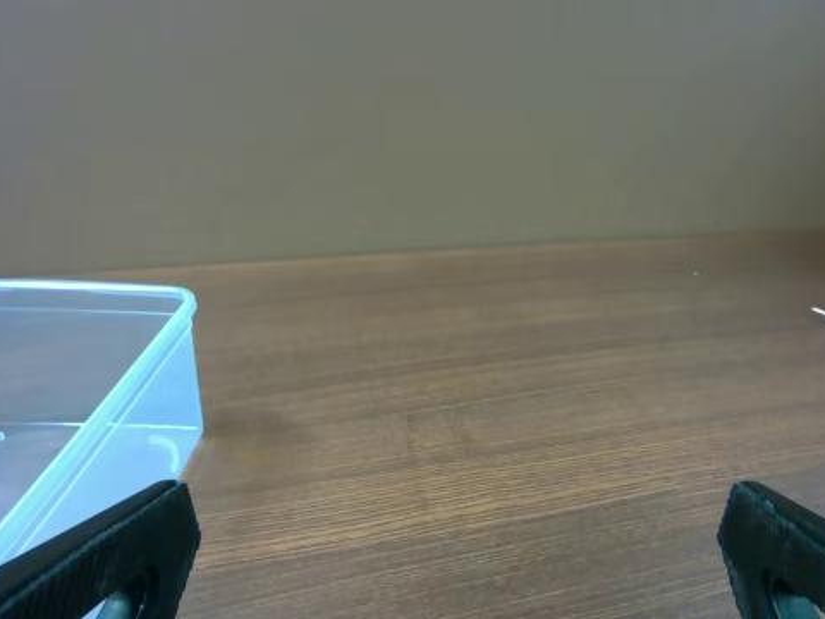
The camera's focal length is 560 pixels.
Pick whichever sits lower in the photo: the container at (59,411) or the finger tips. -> the finger tips
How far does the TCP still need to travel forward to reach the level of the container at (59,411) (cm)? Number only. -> 22.5
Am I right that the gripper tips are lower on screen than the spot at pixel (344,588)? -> no
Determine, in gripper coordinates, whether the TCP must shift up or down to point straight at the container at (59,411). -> down
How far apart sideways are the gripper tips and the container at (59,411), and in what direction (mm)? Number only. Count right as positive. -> -265
